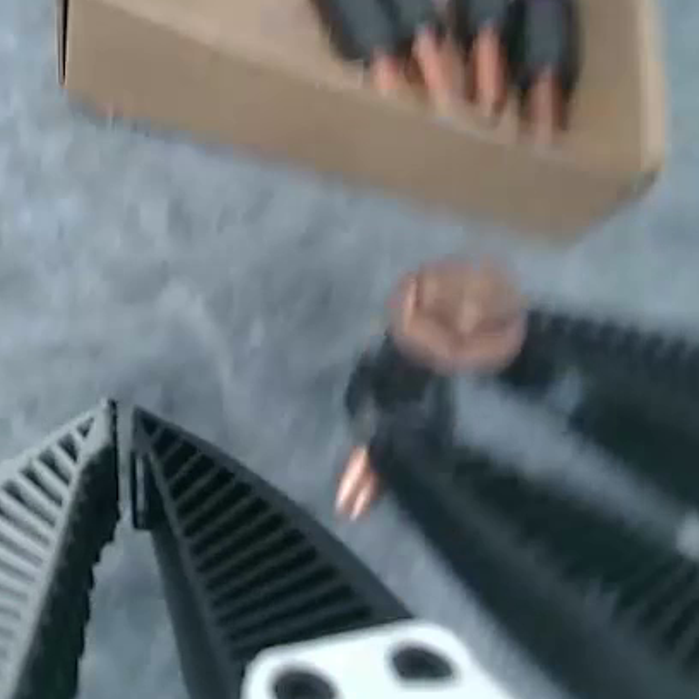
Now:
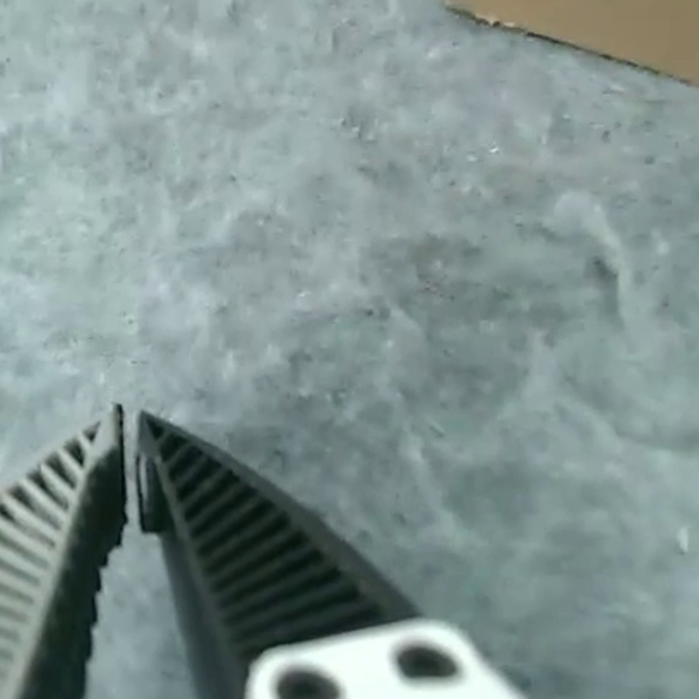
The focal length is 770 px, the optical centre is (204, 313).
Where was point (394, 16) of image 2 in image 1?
[17, 109]
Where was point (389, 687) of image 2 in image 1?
on the gripper
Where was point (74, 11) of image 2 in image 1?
out of view
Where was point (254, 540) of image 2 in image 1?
on the gripper
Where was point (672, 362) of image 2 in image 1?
[283, 447]
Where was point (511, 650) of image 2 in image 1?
out of view
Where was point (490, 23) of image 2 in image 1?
[110, 115]
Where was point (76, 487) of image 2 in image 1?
on the gripper
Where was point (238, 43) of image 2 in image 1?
out of view
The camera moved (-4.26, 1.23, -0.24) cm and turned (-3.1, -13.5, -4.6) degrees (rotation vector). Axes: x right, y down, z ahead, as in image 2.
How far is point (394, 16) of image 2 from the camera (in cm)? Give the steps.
Match in image 1: (17, 109)
Lens distortion: small
With the camera's turn undone = (17, 109) rotated by (3.1, 13.5, 4.6) degrees = (219, 63)
Disparity in x = 219 − 394 = -175 px
Pixels from centre = 219 − 204 = 15 px
Depth = (focal length × move right − pixels from centre × move ahead) / disparity = (770 × (-4.26) − 15 × (-0.24)) / (-175) = (-3280.2 − (-3.6)) / (-175) = -3276.6 / (-175) = 18.7 cm
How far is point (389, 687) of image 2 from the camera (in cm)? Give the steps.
Match in image 1: it moves with the camera, so can't triangulate
Depth ≈ 7.1 cm
